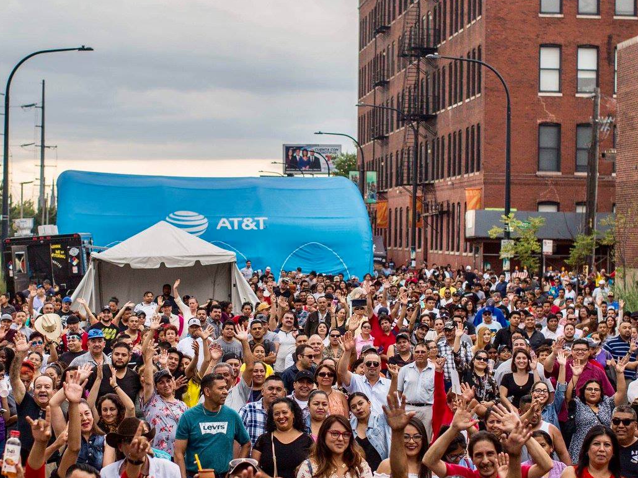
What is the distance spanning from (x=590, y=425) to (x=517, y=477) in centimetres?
398

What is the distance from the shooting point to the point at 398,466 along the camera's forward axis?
7.27 m

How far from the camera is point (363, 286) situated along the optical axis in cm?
3015

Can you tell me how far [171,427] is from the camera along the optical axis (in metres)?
10.7

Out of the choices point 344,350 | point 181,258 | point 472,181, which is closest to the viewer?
point 344,350

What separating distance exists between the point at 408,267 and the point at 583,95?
38.3 ft

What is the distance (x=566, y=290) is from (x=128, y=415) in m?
24.1

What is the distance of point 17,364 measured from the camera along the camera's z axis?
455 inches

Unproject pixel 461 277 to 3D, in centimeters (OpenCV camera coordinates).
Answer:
(460, 124, 4097)

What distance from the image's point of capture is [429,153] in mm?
66936

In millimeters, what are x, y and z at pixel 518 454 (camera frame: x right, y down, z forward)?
(1111, 1208, 7080)

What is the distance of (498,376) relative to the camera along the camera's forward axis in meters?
14.2

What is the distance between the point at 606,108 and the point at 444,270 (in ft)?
43.6

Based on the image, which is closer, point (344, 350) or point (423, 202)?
point (344, 350)

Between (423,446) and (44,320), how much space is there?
36.8ft

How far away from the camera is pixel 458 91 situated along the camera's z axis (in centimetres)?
6017

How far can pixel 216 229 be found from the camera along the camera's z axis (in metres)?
35.7

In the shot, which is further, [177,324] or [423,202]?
[423,202]

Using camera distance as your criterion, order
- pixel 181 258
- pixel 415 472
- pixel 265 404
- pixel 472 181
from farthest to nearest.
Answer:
pixel 472 181, pixel 181 258, pixel 265 404, pixel 415 472

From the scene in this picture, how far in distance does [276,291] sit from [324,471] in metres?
18.3

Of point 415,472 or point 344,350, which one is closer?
point 415,472

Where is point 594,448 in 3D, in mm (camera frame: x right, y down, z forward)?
(1730, 1321, 7982)

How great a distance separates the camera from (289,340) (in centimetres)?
1693
